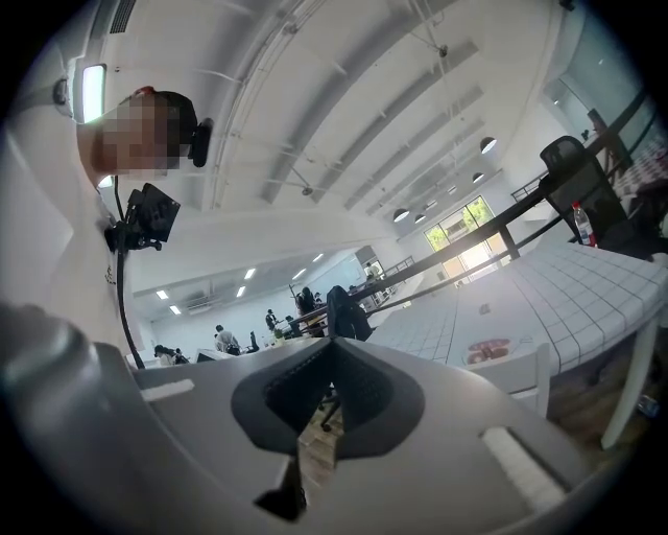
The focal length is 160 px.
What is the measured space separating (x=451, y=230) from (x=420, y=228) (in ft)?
4.29

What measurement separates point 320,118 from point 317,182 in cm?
172.6

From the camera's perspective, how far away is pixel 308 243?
3.56 m

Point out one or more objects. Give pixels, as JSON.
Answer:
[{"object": "clear bottle", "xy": [579, 222]}]

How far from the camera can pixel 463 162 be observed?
4.22 meters

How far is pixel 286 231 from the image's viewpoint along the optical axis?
3336mm

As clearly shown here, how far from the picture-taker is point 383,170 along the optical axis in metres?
4.18

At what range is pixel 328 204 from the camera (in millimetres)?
4658

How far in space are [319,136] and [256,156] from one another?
1.25 metres

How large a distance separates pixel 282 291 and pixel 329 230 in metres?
3.16

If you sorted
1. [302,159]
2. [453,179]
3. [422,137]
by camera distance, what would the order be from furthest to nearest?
1. [453,179]
2. [422,137]
3. [302,159]

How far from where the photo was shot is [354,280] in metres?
5.26

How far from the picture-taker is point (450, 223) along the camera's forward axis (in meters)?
5.41

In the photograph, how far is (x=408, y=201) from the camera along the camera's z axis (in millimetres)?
6072

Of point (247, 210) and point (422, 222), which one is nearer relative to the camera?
point (247, 210)

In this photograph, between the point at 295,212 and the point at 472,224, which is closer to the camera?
the point at 295,212

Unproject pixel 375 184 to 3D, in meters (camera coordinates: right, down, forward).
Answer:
(1.244, -2.353, 4.450)

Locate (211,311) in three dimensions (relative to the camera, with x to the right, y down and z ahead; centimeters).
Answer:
(-441.6, 180.6, 468.6)
